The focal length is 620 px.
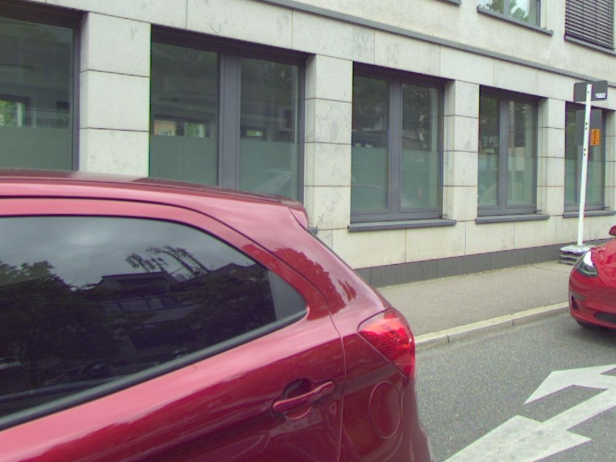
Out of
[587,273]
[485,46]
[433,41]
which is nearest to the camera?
[587,273]

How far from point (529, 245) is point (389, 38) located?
449 centimetres

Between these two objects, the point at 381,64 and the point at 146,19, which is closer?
the point at 146,19

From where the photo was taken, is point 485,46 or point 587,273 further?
point 485,46

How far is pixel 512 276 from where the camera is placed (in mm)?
9063

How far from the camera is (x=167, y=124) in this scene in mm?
6218

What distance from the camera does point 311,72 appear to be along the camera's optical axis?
7254 millimetres

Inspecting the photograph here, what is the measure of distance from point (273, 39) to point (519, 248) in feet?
18.4

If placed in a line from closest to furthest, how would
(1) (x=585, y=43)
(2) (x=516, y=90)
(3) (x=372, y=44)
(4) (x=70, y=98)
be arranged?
(4) (x=70, y=98) < (3) (x=372, y=44) < (2) (x=516, y=90) < (1) (x=585, y=43)

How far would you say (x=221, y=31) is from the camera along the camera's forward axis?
6.29 metres

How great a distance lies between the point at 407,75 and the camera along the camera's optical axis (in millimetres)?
8476

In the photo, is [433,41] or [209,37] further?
[433,41]

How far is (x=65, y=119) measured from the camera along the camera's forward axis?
5576mm

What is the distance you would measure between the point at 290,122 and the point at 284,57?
721mm

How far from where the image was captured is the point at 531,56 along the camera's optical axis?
10.2 metres

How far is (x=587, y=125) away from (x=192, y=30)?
24.3 ft

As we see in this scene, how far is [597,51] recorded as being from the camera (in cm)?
1168

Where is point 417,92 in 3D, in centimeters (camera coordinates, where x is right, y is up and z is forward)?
(218, 263, 1210)

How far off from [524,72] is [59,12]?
743 cm

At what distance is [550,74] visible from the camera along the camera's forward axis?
416 inches

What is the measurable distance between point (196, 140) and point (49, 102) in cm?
152

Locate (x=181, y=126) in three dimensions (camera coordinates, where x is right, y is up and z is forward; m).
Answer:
(-1.29, 1.04, 6.32)

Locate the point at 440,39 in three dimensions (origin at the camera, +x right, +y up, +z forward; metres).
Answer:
(1.87, 2.59, 8.52)
